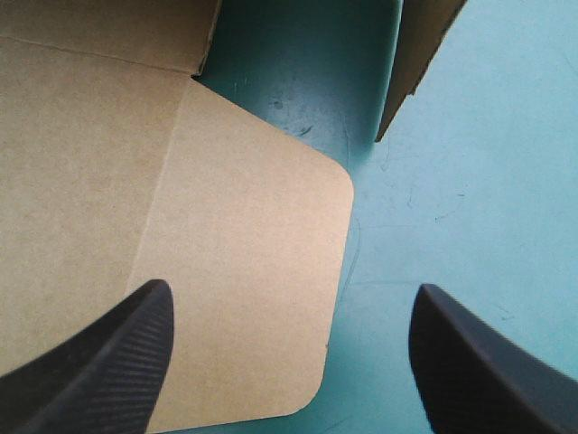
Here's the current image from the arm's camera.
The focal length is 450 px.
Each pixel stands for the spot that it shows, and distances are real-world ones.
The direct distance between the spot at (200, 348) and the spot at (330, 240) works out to 7.9 cm.
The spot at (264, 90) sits 24.2 cm from the camera.
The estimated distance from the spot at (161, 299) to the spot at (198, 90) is 15.4 cm.
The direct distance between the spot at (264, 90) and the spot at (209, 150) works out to 4.5 cm.
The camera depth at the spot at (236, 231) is 22.1 cm.
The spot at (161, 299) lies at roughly 10.8 cm from the camera.
